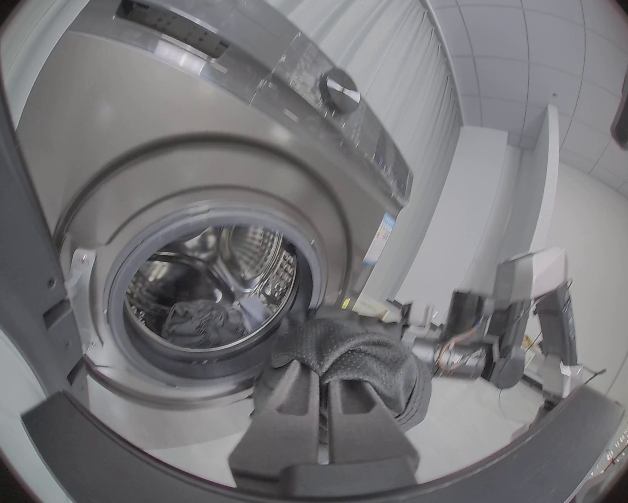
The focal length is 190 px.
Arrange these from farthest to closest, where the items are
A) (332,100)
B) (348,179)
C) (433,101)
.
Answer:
(433,101) > (348,179) > (332,100)

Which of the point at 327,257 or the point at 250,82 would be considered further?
the point at 327,257

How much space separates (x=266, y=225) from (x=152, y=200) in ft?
0.401

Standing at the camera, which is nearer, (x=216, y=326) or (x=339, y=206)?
(x=339, y=206)

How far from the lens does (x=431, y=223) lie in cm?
220.0

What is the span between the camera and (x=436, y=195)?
80.10 inches

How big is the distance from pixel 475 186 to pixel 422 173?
112.4 cm

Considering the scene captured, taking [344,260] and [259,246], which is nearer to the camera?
[344,260]

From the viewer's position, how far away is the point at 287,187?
0.221 meters

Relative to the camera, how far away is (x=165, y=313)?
0.395 metres

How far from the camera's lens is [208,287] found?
20.71 inches

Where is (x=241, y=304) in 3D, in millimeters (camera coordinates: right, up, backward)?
(-223, -163, -551)

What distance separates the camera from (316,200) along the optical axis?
25.5 cm

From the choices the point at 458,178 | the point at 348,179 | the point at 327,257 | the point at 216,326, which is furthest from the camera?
the point at 458,178

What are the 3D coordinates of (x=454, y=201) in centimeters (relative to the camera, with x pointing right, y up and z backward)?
(182.8, 63.9, -204.9)

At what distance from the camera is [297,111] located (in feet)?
0.562

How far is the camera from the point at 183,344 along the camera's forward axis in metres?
0.335

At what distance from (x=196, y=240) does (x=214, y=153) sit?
346 millimetres

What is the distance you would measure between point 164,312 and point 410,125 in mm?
1760

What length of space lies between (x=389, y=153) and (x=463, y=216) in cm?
245.0

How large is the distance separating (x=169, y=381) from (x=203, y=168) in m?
0.306

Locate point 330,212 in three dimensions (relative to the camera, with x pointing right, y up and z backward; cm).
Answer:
(2.5, 5.9, -27.9)

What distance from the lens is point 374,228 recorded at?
0.359m
